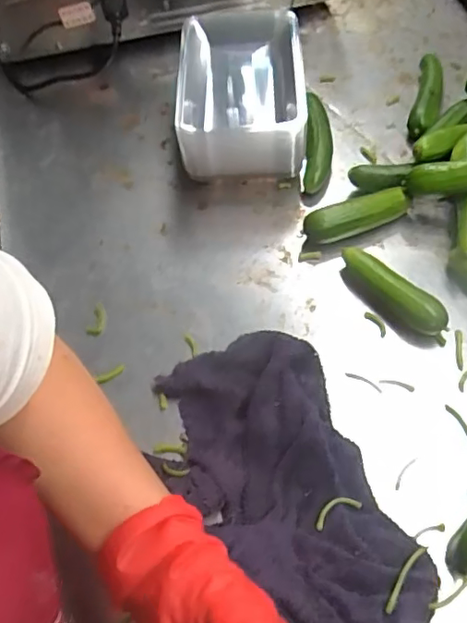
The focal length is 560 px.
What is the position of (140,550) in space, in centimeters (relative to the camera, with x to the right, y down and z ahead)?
(-5.1, 13.1, 30.5)

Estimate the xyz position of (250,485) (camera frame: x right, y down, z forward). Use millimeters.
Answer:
(13, 132, 422)

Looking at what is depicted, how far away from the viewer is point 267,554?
38.6 centimetres

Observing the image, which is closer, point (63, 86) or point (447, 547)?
point (447, 547)

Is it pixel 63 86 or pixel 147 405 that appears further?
pixel 63 86

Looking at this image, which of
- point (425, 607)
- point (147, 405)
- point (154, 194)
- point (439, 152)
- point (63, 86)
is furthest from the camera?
point (63, 86)

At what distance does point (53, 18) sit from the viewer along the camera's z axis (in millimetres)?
727

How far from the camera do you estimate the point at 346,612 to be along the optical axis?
36.3 cm

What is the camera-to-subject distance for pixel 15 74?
0.737 metres

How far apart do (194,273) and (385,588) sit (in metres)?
0.324

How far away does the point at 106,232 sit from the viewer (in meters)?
0.585

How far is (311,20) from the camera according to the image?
0.758 m

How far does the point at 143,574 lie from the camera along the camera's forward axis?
0.302m

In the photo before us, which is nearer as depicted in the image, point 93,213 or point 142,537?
point 142,537

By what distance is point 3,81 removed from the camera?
733 mm

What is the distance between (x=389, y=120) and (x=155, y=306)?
13.65 inches

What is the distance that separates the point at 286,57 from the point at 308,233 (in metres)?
0.233

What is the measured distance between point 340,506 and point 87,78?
1.934ft

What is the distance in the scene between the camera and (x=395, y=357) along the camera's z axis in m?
0.495

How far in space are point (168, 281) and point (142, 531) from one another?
292mm

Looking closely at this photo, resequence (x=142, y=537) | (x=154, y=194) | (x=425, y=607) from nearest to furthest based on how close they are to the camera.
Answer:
(x=142, y=537) → (x=425, y=607) → (x=154, y=194)

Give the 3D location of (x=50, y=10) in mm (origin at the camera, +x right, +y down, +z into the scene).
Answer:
(-222, -364, 709)

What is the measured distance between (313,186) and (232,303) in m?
0.156
